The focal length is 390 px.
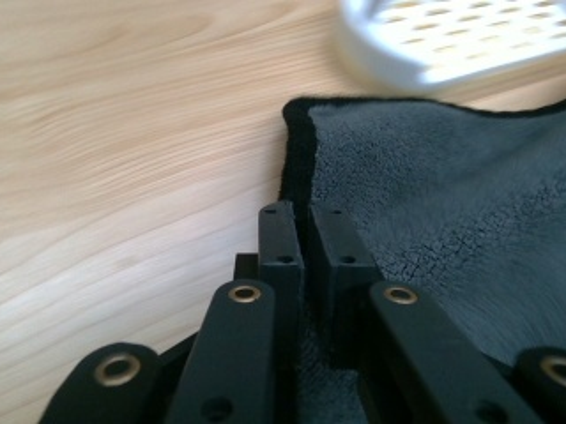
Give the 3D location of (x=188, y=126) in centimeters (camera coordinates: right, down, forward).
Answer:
(-3.9, -3.5, 15.6)

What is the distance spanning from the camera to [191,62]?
0.174m

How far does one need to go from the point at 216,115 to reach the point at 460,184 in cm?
10.7

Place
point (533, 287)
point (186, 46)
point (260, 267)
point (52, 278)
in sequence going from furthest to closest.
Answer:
point (186, 46), point (533, 287), point (52, 278), point (260, 267)

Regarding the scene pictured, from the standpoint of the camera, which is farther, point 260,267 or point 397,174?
point 397,174

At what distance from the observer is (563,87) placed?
21.7cm

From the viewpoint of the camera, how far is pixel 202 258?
0.130 metres

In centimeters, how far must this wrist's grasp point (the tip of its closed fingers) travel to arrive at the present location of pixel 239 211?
3.6

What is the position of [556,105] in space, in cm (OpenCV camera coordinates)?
(13.8, -5.4, 20.1)

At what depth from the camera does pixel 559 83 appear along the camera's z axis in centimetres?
21.9

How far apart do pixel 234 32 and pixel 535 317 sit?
6.87 inches

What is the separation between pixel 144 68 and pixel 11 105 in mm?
55

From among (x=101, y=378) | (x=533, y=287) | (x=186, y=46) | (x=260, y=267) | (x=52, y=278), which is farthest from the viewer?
(x=186, y=46)

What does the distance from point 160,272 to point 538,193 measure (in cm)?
15.9

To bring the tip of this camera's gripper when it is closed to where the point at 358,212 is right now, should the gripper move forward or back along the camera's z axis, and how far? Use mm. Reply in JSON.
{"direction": "forward", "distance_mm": 30}

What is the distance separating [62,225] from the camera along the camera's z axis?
125 millimetres

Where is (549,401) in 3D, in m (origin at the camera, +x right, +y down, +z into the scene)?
(0.035, 0.025, 0.053)

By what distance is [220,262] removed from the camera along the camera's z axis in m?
0.130

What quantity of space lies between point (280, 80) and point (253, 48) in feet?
0.078

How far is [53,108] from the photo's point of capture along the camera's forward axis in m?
0.147

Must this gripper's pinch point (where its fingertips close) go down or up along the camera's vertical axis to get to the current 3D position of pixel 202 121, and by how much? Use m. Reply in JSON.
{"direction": "up", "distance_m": 0.040}

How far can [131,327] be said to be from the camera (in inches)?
4.51

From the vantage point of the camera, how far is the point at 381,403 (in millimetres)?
68

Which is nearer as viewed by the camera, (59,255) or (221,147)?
(59,255)

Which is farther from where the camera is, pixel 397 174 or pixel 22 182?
pixel 397 174

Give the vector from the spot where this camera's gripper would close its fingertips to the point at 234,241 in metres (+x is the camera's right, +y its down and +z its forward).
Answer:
(-0.021, 0.008, 0.023)

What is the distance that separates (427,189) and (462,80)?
0.216ft
